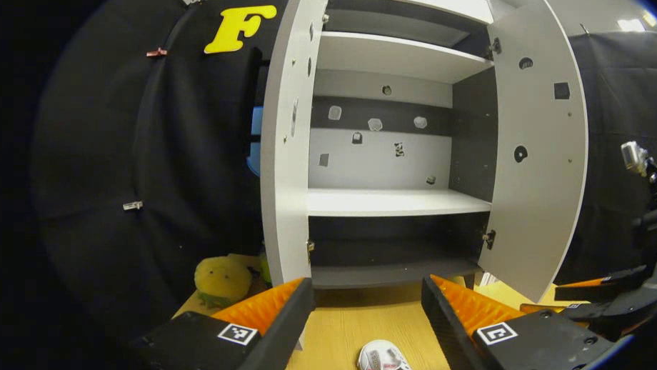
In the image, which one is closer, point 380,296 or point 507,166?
point 507,166

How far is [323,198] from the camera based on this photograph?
57.0cm

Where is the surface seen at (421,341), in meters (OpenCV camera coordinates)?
(0.192, 0.421, 0.382)

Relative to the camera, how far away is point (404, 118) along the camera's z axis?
2.305ft

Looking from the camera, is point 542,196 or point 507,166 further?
point 507,166

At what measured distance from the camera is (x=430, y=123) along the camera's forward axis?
703mm

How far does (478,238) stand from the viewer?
523 mm

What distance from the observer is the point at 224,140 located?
80.2 centimetres

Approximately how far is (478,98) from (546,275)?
0.57 meters

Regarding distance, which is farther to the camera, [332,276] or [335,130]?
[335,130]

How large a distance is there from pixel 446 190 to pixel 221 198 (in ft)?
2.75

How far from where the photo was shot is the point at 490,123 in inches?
18.82

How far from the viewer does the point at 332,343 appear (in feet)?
1.33

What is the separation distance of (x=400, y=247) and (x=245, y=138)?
2.278 ft

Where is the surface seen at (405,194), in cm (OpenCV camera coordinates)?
(21.8, 3.3, 62.5)

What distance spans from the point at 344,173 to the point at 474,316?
2.208ft

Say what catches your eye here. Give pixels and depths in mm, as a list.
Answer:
- wooden floor [339,335]: 436 mm
- yellow plush toy [223,280]: 543 mm
- shoe cabinet [396,202]: 544 mm

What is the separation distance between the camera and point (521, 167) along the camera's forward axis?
14.42 inches
